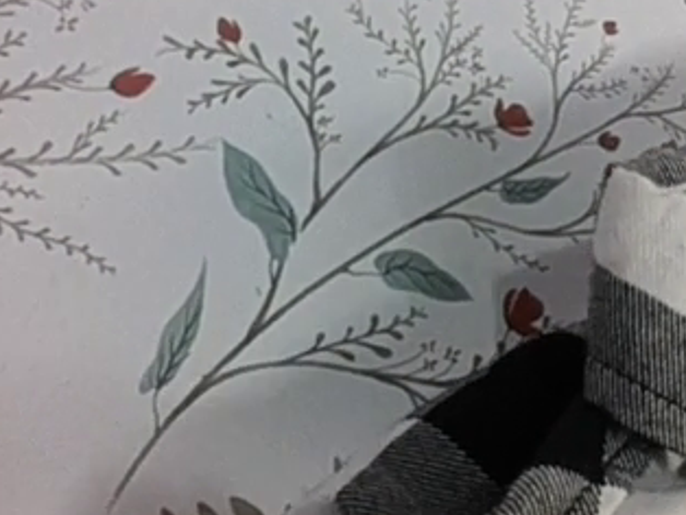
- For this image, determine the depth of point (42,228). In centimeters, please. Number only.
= 14.4
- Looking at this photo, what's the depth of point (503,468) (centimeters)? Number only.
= 12.3
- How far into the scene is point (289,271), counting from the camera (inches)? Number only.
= 6.2
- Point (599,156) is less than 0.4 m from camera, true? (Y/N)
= Y
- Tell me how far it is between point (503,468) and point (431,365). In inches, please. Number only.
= 1.5
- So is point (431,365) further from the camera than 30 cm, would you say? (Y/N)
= N
